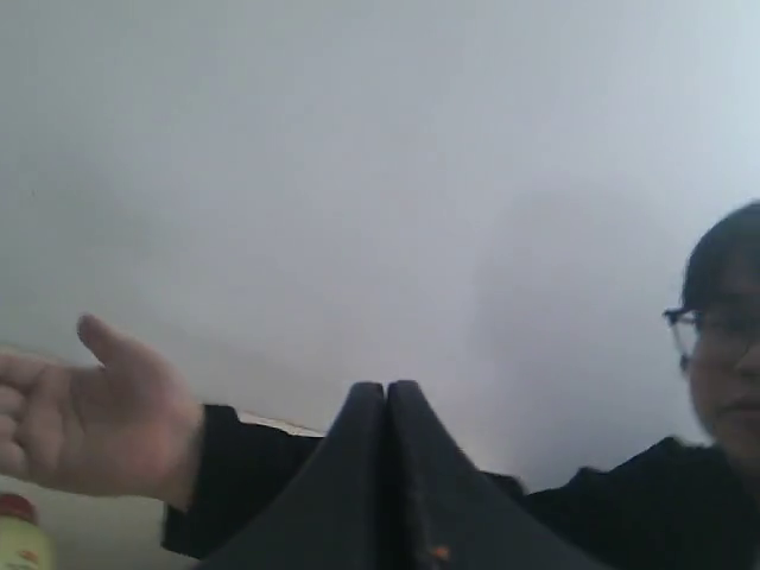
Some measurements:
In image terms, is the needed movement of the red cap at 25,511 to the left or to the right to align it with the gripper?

right

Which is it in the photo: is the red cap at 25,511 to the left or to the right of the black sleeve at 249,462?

left

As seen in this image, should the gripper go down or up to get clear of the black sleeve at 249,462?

up

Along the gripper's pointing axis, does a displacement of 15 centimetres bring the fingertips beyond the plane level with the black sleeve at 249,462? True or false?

False

